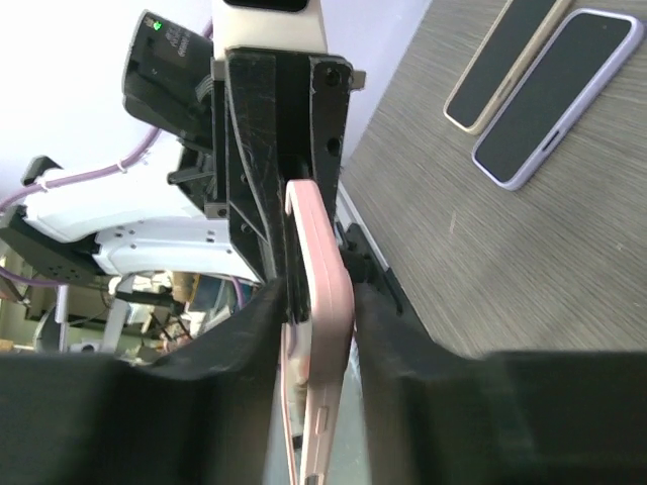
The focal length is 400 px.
Quick one: depth of the phone case @ 632,40 in cm?
=> 28.5 centimetres
Could you tell me how far to the left or right the phone case @ 632,40 is from the fingers in cm?
=> 22.5 centimetres to the right
